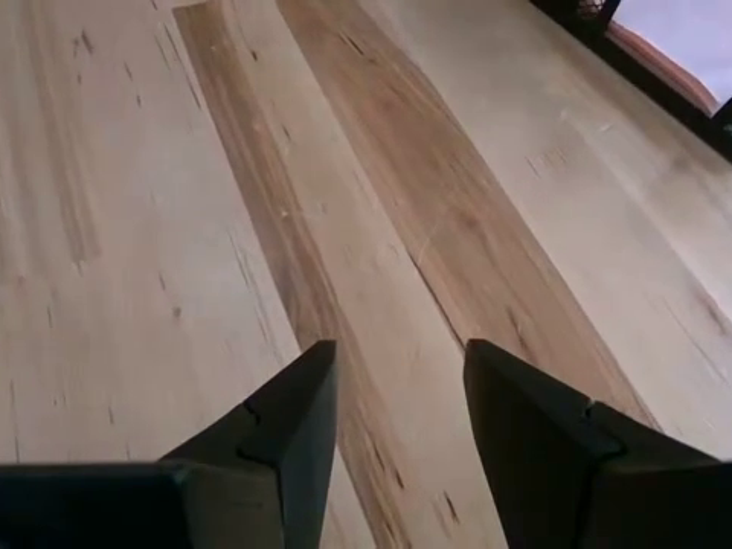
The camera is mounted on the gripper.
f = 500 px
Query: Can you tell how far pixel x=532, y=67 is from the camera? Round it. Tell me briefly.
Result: Around 21 cm.
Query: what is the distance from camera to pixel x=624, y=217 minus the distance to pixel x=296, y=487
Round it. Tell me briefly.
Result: Close to 11 cm.
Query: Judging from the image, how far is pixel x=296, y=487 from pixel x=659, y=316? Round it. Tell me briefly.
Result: I get 14 cm.
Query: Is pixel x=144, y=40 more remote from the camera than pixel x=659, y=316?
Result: yes
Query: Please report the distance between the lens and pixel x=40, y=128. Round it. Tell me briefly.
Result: Approximately 18 cm.
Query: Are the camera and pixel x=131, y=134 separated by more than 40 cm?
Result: no
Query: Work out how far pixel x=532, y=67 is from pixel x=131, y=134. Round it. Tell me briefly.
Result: Around 16 cm.
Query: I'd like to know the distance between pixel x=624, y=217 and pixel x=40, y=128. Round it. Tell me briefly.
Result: It's about 21 cm.
